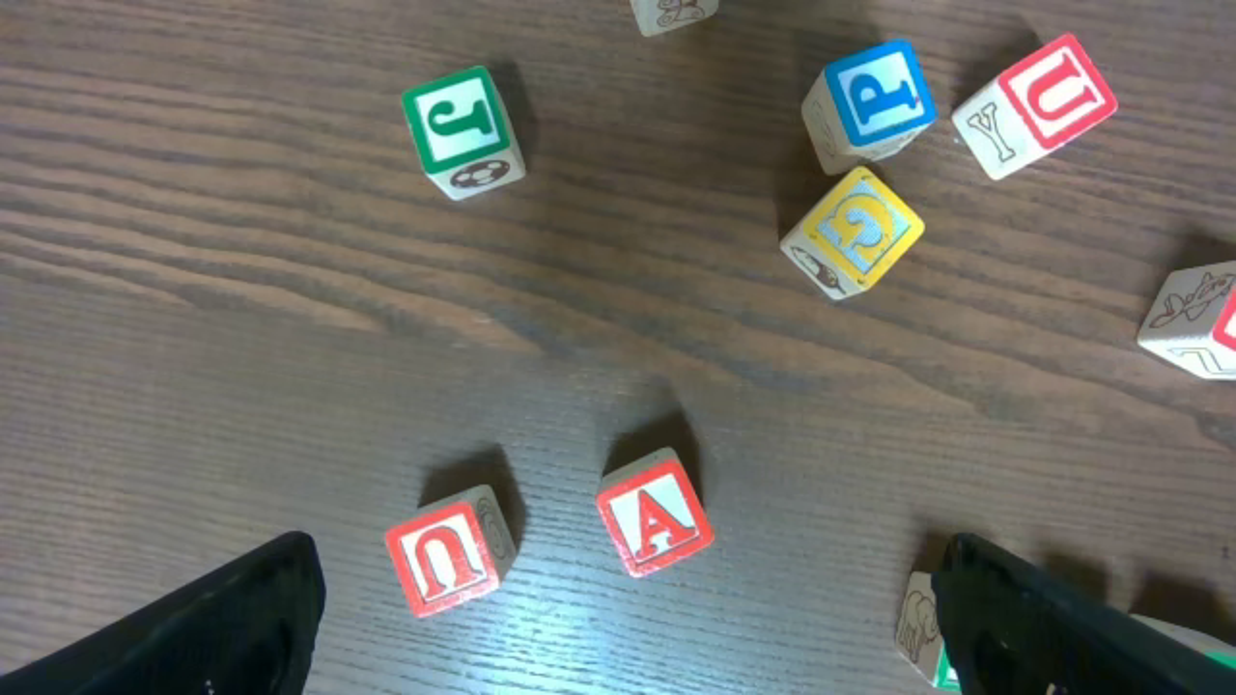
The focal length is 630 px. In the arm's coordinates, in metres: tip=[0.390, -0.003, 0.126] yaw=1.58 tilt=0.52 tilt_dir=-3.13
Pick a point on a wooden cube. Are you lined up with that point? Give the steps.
Wooden cube: at (852, 238)
Spot straight below the gripper: (618, 474)
Offset right in the picture ≈ 0.074 m
Offset up in the picture ≈ 0.077 m
Picture right, in the arm's axes = (cos(yaw), sin(yaw)) = (cos(1.58), sin(1.58)) = (-0.009, 1.000)
Picture up, in the arm's axes = (-sin(yaw), cos(yaw)) = (-1.000, -0.009)
Move = offset right · picture right + offset up · picture up = 0.074 · (-0.009, 1.000) + 0.077 · (-1.000, -0.009) = (-0.078, 0.073) m
Target = tip + move = (0.390, -0.003) + (-0.078, 0.073) = (0.312, 0.070) m
Distance to move = √((-0.078)² + 0.073²) = 0.107 m
Lined up (within 0.02 m)? 0.107 ≥ 0.02, so no
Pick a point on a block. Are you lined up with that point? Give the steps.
Block: at (1049, 97)
Spot straight below the gripper: (618, 474)
Offset right in the picture ≈ 0.138 m
Offset up in the picture ≈ 0.124 m
Picture right, in the arm's axes = (cos(yaw), sin(yaw)) = (cos(1.58), sin(1.58)) = (-0.009, 1.000)
Picture up, in the arm's axes = (-sin(yaw), cos(yaw)) = (-1.000, -0.009)
Move = offset right · picture right + offset up · picture up = 0.138 · (-0.009, 1.000) + 0.124 · (-1.000, -0.009) = (-0.125, 0.137) m
Target = tip + move = (0.390, -0.003) + (-0.125, 0.137) = (0.265, 0.134) m
Distance to move = √((-0.125)² + 0.137²) = 0.185 m
Lined up (within 0.02 m)? 0.185 ≥ 0.02, so no
